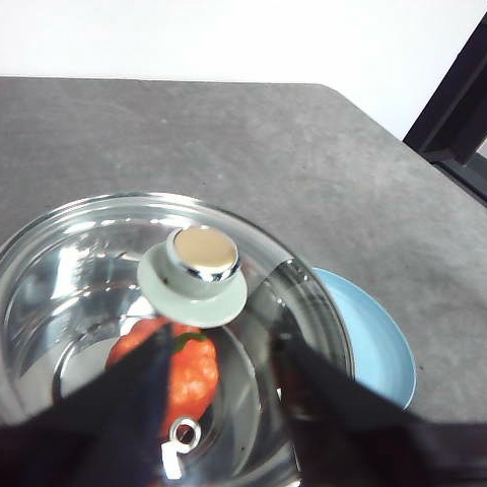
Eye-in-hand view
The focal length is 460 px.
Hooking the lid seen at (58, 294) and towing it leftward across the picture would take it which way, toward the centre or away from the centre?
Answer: away from the centre
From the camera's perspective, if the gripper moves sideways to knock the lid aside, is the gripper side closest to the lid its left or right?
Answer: left
